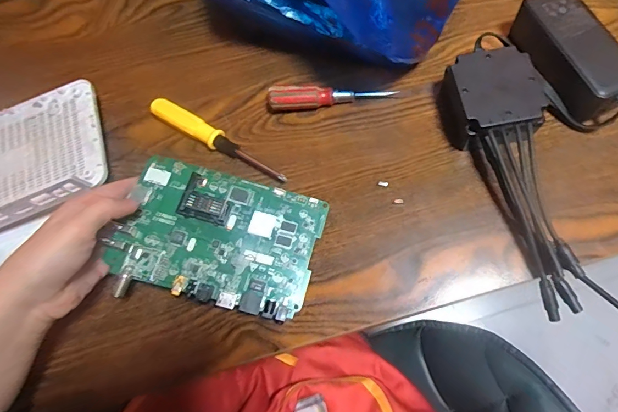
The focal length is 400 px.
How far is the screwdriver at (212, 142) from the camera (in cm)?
38.9
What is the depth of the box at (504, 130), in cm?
35.1
